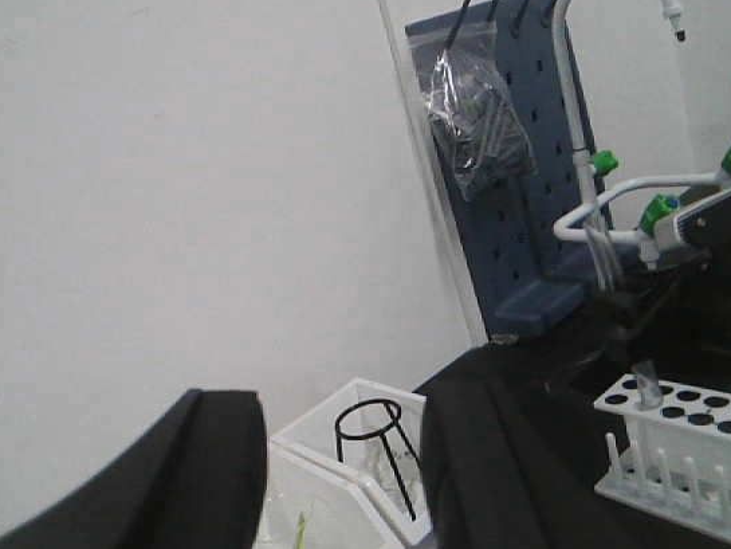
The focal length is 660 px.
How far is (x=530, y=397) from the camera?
967 millimetres

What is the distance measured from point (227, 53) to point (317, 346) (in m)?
0.42

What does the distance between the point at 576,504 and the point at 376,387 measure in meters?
0.81

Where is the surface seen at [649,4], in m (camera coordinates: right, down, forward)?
(0.636, -0.605, 1.508)

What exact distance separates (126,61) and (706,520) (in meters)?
0.78

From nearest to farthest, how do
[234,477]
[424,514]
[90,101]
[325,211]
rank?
[234,477]
[424,514]
[90,101]
[325,211]

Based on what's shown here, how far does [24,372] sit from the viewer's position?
0.71 metres

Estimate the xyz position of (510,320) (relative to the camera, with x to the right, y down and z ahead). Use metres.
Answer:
(0.243, 0.076, 1.123)

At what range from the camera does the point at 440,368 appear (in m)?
1.12

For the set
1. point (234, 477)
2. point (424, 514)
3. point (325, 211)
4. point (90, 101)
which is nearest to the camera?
point (234, 477)

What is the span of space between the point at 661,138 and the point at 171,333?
1259mm

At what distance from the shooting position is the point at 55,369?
2.407 ft

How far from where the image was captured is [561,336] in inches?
43.81

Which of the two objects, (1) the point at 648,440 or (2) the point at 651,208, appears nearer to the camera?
(1) the point at 648,440

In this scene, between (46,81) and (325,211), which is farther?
(325,211)

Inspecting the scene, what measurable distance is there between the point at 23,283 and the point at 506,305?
760 millimetres

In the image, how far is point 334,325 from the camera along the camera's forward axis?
0.98 metres

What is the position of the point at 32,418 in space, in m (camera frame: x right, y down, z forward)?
(-0.361, 0.156, 0.722)

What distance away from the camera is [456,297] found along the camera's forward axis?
1.14m

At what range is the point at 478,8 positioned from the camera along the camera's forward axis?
1.09m

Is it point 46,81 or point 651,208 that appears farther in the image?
point 651,208

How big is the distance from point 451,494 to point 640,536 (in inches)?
26.44

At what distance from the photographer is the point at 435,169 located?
1.07m
